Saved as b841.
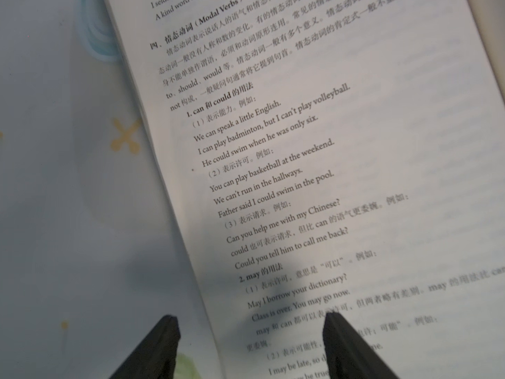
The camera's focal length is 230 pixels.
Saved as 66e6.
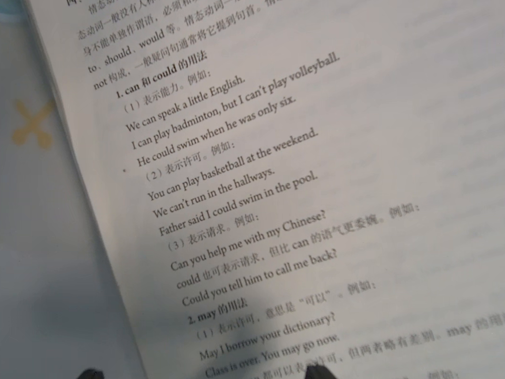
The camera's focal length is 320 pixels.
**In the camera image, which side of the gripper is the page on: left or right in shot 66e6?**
Right

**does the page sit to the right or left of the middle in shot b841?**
Right

